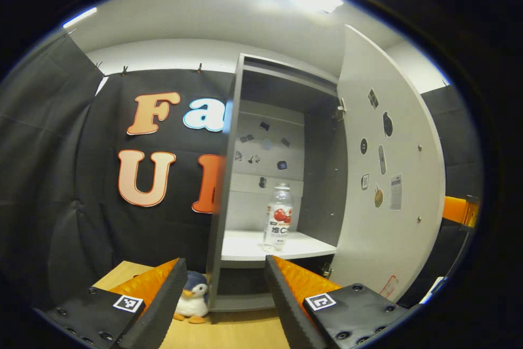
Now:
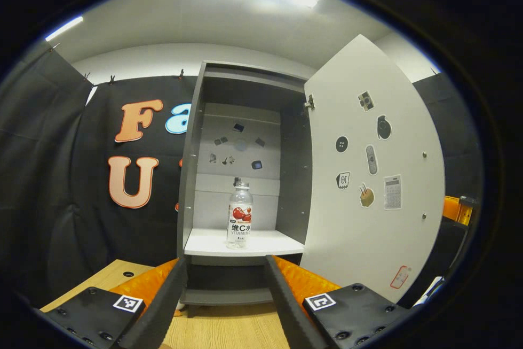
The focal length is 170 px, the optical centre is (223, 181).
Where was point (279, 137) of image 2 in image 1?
[304, 137]
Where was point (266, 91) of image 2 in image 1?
[298, 91]
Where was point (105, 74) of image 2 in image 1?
[117, 65]
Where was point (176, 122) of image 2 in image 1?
[195, 116]
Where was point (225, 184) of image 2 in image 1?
[251, 184]
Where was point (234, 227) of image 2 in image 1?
[275, 229]
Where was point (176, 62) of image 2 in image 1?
[193, 56]
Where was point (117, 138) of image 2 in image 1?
[129, 131]
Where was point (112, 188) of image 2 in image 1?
[122, 184]
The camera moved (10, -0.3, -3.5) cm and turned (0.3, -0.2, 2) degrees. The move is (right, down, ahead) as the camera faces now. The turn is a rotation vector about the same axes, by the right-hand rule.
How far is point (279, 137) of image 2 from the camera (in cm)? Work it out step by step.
Match in image 1: (304, 137)
Lens distortion: too large to triangulate
Estimated depth ≈ 70.8 cm
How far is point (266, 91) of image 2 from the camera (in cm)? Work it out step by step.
Match in image 1: (298, 91)
Lens distortion: too large to triangulate
Estimated depth ≈ 51.1 cm
